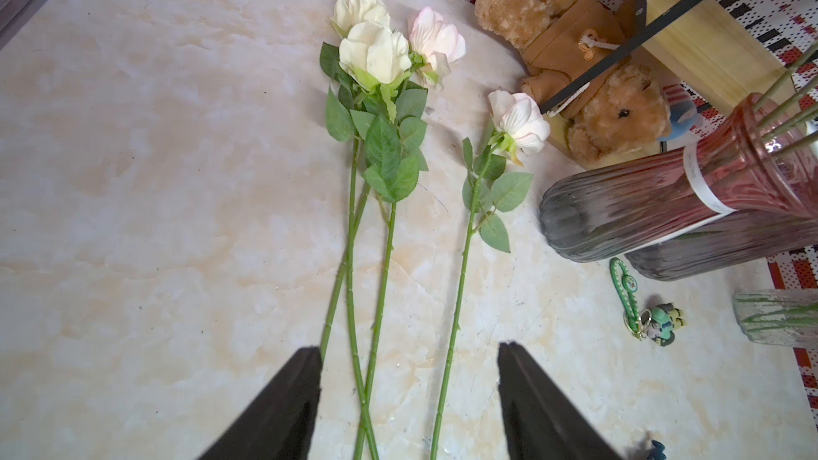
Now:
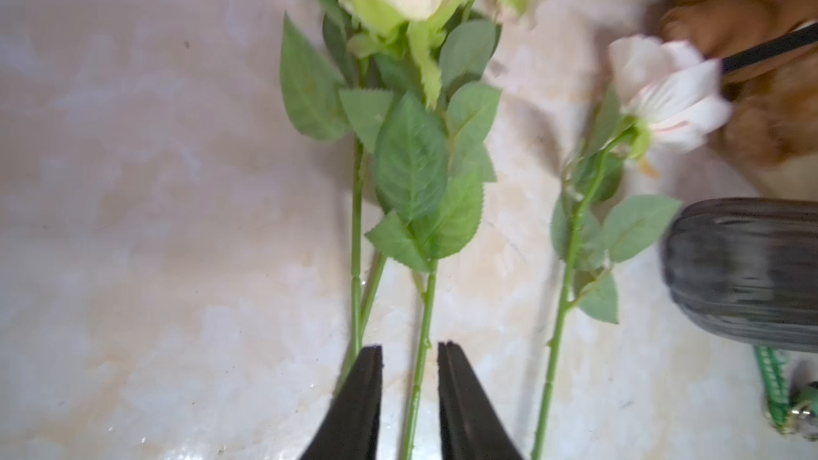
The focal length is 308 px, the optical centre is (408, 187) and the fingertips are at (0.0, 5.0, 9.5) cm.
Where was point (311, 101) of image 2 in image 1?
[335, 122]
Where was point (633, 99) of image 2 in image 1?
[501, 122]
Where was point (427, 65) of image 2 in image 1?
[389, 102]
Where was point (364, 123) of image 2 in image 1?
[360, 126]
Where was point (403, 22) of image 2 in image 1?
[378, 84]
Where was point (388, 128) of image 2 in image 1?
[371, 129]
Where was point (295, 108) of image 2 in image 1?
[329, 123]
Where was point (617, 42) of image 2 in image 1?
[490, 94]
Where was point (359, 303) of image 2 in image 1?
[351, 222]
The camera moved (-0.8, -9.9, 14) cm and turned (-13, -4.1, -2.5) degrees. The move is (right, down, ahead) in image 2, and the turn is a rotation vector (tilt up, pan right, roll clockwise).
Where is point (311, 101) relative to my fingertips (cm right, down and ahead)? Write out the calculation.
In image 1: (335, 122)
Lens distortion: small, but non-square pixels can throw off triangulation
Estimated depth ≈ 12.1 cm
Right of the camera ≈ -3.8 cm
Down from the camera ≈ -3.2 cm
From the fingertips = (right, down, depth) - fingertips = (-3.8, -3.2, 12.1) - (0.0, 5.0, 9.5) = (-3.8, -8.2, 2.6) cm
Between the fingers? no
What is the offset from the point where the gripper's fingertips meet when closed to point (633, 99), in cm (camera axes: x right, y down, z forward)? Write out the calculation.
In image 1: (501, 122)
Lens distortion: small
Corrected for the turn = (501, 122) rotated by (13, 4.1, 2.5) degrees = (539, 46)
Shift in x = 539 - 633 = -94 px
Pixels from centre = 539 - 408 = 131 px
Depth = (focal length · move right - pixels from centre · move ahead) / shift = (308 · (-0.8) - 131 · 14) / (-94) = (-246.4 - 1834) / (-94) = -2080.4 / (-94) = 22.1 cm
Right of the camera ≈ 16.2 cm
Down from the camera ≈ -6.0 cm
From the fingertips = (right, down, depth) - fingertips = (16.2, -6.0, 22.1) - (0.0, 5.0, 9.5) = (16.2, -11.0, 12.6) cm
Between the fingers? no
